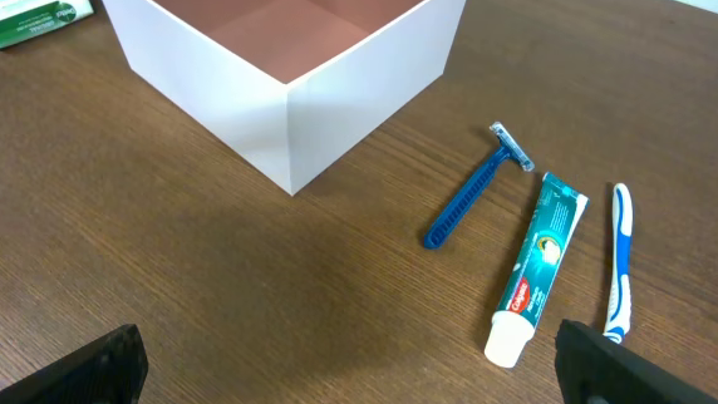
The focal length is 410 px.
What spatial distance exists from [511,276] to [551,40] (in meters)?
0.296

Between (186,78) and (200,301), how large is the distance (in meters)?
0.148

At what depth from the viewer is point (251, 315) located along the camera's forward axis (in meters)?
0.227

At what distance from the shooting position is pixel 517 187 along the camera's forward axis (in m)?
0.301

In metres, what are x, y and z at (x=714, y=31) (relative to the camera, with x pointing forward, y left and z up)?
(0.460, -0.389, 0.187)

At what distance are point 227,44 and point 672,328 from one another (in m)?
0.395

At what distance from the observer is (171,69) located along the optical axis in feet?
0.911

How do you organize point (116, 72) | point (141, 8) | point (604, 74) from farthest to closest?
1. point (604, 74)
2. point (116, 72)
3. point (141, 8)

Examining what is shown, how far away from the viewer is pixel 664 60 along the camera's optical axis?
0.419 meters

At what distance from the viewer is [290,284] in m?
0.240

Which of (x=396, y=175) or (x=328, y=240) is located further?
(x=396, y=175)

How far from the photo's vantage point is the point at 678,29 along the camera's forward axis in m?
0.457

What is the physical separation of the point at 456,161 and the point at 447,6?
4.36 inches

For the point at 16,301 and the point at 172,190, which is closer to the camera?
the point at 16,301

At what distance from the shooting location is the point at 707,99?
1.268 feet

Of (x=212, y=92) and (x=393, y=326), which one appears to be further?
(x=212, y=92)

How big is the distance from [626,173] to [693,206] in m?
0.048

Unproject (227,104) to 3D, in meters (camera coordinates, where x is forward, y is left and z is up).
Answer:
(0.251, 0.082, 0.061)

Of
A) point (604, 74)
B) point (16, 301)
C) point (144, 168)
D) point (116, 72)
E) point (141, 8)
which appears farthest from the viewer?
point (604, 74)

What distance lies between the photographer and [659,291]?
262mm

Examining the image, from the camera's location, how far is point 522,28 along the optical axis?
0.431m

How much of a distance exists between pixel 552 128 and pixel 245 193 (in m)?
0.253

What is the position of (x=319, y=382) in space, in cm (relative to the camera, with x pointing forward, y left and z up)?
(21.1, 2.1, -9.3)
